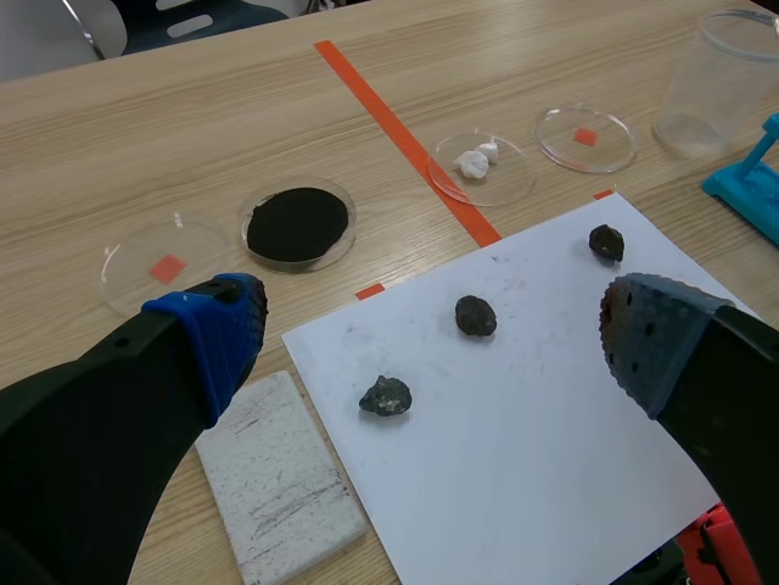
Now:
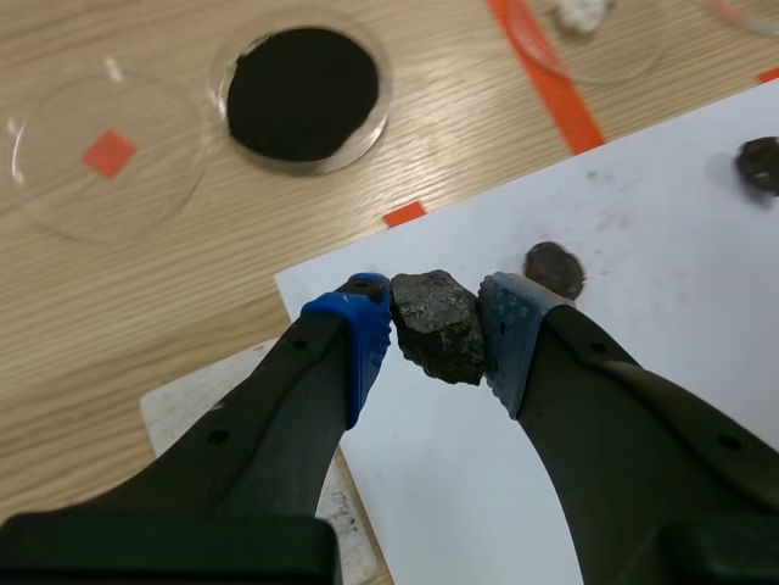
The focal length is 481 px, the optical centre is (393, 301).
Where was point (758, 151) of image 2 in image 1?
[598, 234]
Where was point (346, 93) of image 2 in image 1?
[326, 222]
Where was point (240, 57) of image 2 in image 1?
[255, 208]
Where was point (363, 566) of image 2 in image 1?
[354, 520]
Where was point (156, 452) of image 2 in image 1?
[197, 457]
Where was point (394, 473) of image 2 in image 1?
[375, 460]
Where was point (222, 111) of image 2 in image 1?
[244, 239]
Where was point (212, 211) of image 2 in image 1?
hidden
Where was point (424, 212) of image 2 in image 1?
[383, 289]
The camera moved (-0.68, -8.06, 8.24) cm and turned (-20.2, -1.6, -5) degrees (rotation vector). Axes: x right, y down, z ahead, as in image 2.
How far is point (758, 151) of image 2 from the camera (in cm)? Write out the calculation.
Match in image 1: (598, 234)
Lens distortion: small
Without the rotation = (598, 234) rotated by (20.2, 1.6, 5) degrees = (653, 64)
Parallax in x = 653 - 758 = -105 px
Pixels from centre = 653 - 393 = 260 px
Depth = (focal length · move right - pixels from centre · move ahead) / parallax = (481 · (-0.68) - 260 · 8.24) / (-105) = (-327.08 - 2142.4) / (-105) = -2469.48 / (-105) = 23.5 cm
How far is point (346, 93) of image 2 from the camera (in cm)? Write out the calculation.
Match in image 1: (326, 222)
Lens distortion: small
Without the rotation = (326, 222) rotated by (20.2, 1.6, 5) degrees = (348, 23)
Parallax in y = 23 - 93 = -70 px
Pixels from centre = 23 - 301 = -278 px
Depth = (focal length · move down - pixels from centre · move ahead) / parallax = (481 · (-8.06) - (-278) · 8.24) / (-70) = (-3876.86 - (-2290.72)) / (-70) = -1586.14 / (-70) = 22.7 cm
